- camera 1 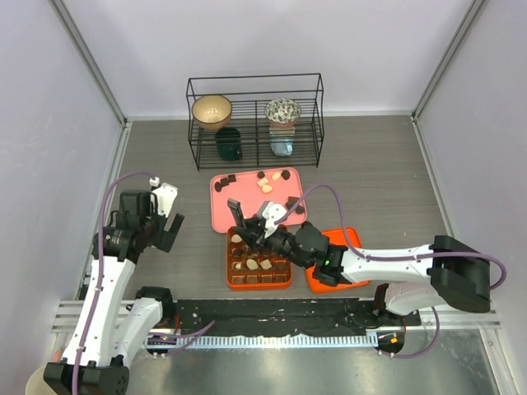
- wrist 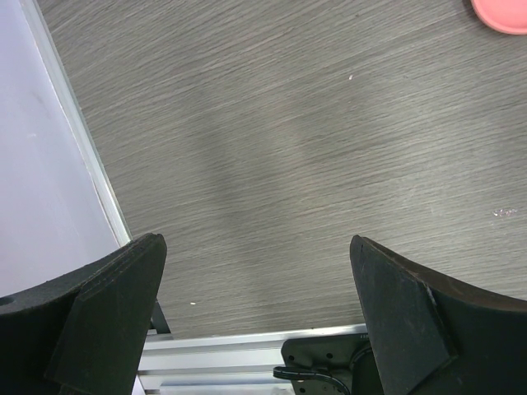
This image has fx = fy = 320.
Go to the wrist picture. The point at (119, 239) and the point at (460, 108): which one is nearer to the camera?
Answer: the point at (460, 108)
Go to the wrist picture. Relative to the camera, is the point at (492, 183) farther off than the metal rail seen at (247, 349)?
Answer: no
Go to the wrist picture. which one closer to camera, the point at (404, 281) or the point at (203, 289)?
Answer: the point at (404, 281)
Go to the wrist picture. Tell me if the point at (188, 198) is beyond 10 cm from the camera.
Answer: yes
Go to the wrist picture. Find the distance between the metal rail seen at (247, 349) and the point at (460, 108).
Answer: 30.7 cm
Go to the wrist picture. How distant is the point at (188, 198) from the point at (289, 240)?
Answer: 10.9 cm
